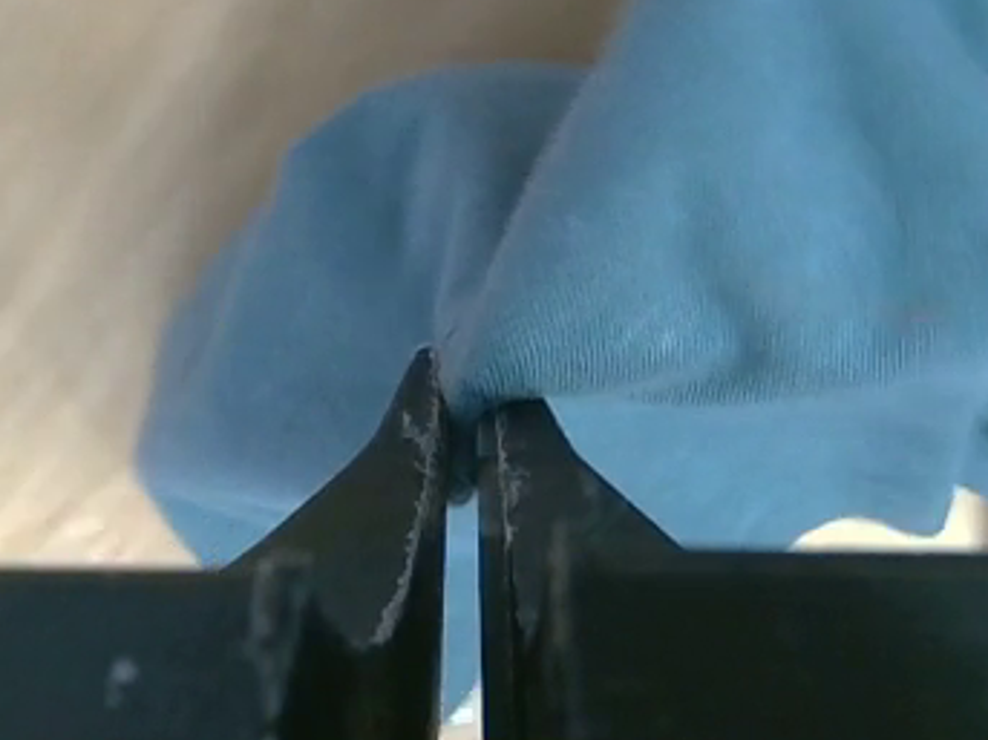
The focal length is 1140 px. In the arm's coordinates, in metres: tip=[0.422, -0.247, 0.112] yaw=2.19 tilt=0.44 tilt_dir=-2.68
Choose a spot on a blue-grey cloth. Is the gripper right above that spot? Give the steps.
Blue-grey cloth: pixel (977, 159)
Spot straight below the gripper: (449, 179)
Offset right in the picture ≈ 0.093 m
Offset up in the picture ≈ 0.007 m
Picture right, in the arm's axes = (cos(yaw), sin(yaw)) = (cos(2.19), sin(2.19)) = (-0.580, 0.814)
Picture up, in the arm's axes = (-sin(yaw), cos(yaw)) = (-0.814, -0.580)
Move = offset right × picture right + offset up × picture up = 0.093 × (-0.580, 0.814) + 0.007 × (-0.814, -0.580) = (-0.060, 0.072) m
Goal = tip + move = (0.422, -0.247) + (-0.060, 0.072) = (0.362, -0.175) m
Length of the move = √((-0.060)² + 0.072²) = 0.094 m
Lined up (within 0.02 m)? 0.094 ≥ 0.02, so no
